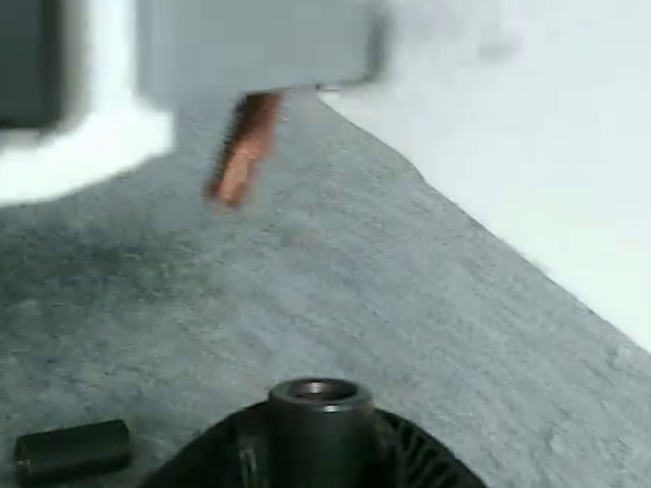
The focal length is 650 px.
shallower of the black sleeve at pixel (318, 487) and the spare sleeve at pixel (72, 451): The black sleeve
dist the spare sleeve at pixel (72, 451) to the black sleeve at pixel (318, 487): 13.4 cm
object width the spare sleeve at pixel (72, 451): 1.6 cm
